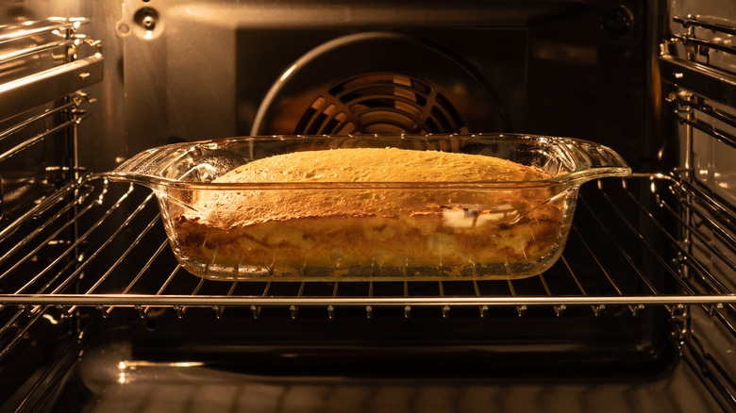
Give me the depth of the glass baking dish. In millimetres, please. 760 millimetres
How long would the glass baking dish be if I held it up to a ruler? In millimetres, please. 353 millimetres
